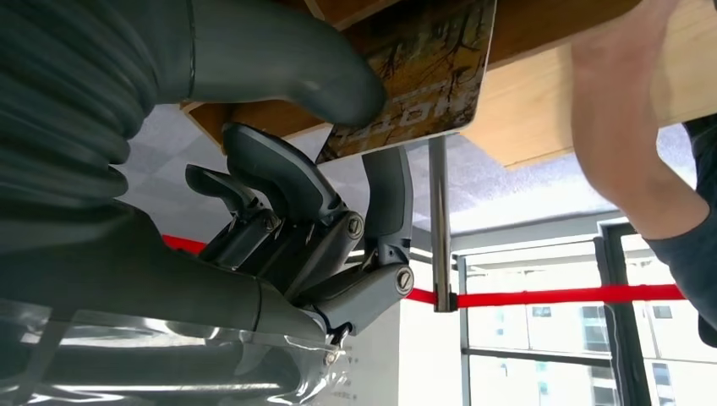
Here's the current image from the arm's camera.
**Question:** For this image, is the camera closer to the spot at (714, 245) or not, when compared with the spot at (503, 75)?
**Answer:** no

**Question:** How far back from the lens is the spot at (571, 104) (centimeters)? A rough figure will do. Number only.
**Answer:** 39

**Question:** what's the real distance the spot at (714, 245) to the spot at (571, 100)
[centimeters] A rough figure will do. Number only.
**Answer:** 25

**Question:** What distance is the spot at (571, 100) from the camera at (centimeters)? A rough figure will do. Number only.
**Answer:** 39

